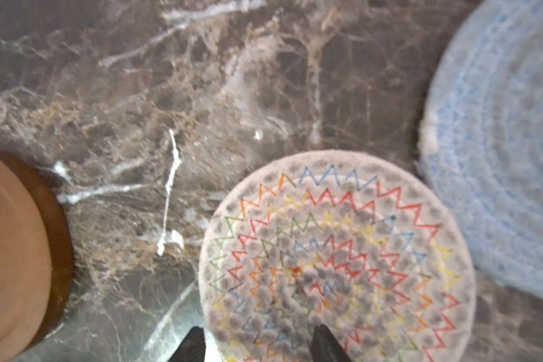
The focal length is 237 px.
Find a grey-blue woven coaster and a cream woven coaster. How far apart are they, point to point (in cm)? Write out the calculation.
Grey-blue woven coaster: pixel (518, 159), depth ≈ 8.1 cm
Cream woven coaster: pixel (333, 271), depth ≈ 9.4 cm
Offset across the image ≈ 7.1 cm
Depth offset = 9.4 − 8.1 = 1.3 cm
Total distance = √(offset across the image² + depth offset²) = √(7.1² + 1.3²) = 7.2 cm
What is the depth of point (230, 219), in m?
0.097
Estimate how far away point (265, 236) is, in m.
0.097
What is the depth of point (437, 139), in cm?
8.5
